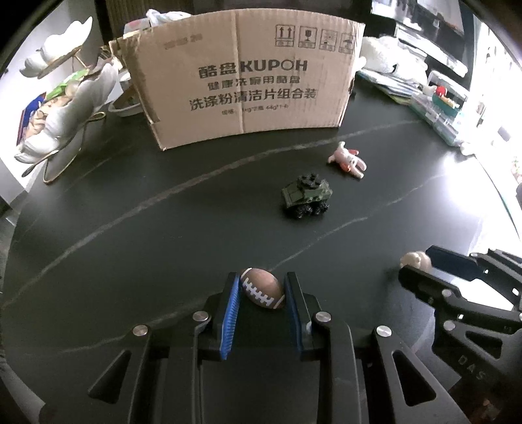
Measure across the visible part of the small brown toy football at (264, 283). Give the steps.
Physical span ~ 2.0 cm
Edges: (255, 304), (269, 272)
Span in pixels = sqrt((269 - 255)**2 + (304 - 272)**2) = 35 px
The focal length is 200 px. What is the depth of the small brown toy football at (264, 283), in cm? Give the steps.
Distance = focal length * physical span / span in pixels = 200 * 2.0 / 35 = 11.4 cm
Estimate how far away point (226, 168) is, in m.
0.196
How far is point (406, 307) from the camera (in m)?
0.125
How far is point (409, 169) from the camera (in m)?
0.199
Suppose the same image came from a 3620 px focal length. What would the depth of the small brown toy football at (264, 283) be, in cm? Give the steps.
Distance = focal length * physical span / span in pixels = 3620 * 2.0 / 35 = 206.9 cm
